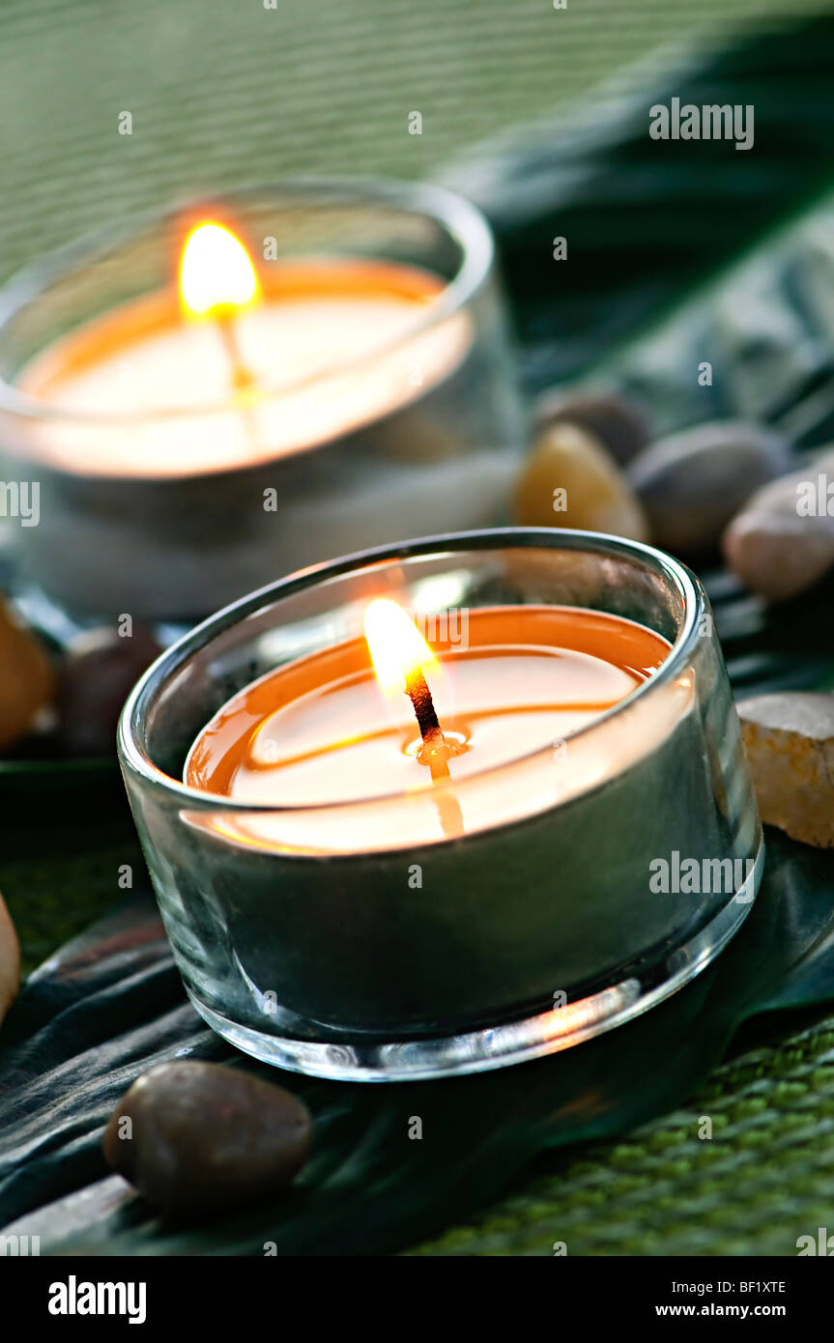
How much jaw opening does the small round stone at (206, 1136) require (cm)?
1.8 centimeters.
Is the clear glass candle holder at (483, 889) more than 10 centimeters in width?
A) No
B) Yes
A) No
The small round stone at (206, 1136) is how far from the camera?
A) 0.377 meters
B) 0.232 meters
B) 0.232 meters
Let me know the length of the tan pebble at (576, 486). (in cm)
1.7 centimeters.
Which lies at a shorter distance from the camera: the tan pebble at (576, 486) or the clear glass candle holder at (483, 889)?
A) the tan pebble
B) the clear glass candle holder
B) the clear glass candle holder
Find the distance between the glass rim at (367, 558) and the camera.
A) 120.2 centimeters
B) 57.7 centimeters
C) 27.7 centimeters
C) 27.7 centimeters
